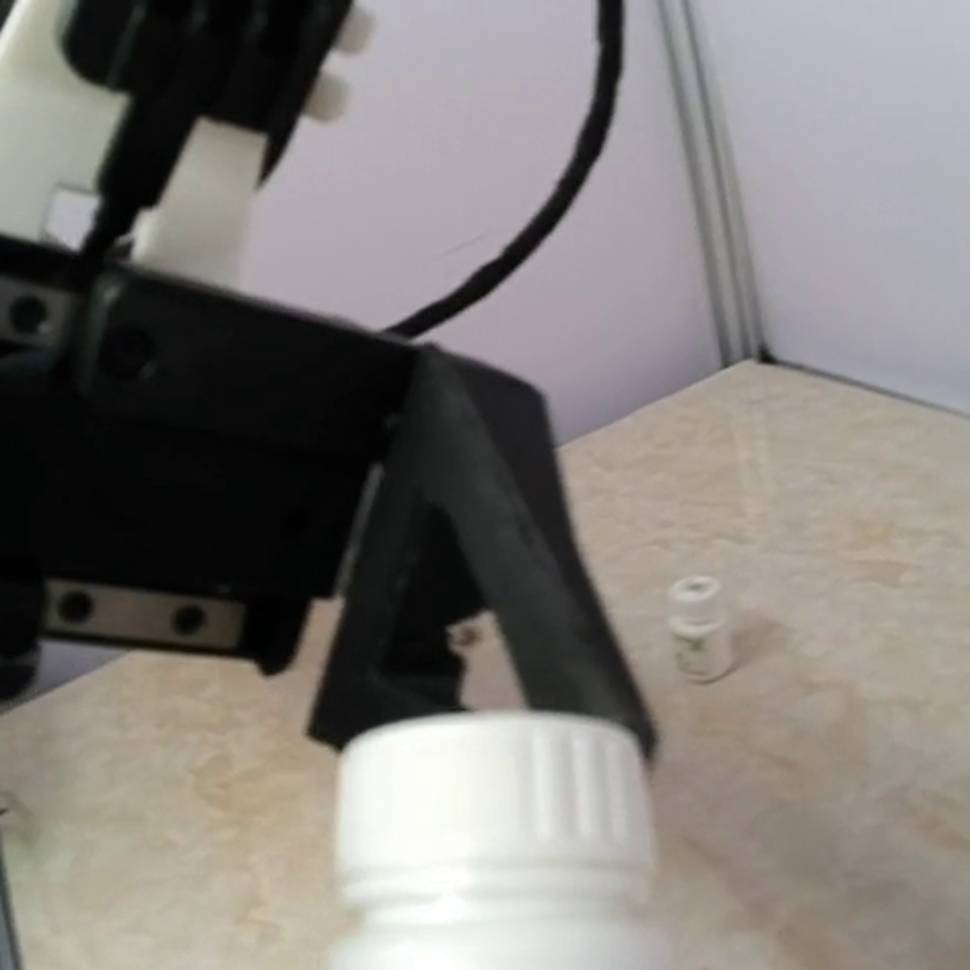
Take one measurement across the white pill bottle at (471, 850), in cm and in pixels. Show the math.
Physical size ≈ 2.8 cm
Opposite edges: (336, 850), (653, 850)
Size in the image = 653 - 336 = 317 px
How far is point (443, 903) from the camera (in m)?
0.080
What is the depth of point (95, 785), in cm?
59.7
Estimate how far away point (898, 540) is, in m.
0.620
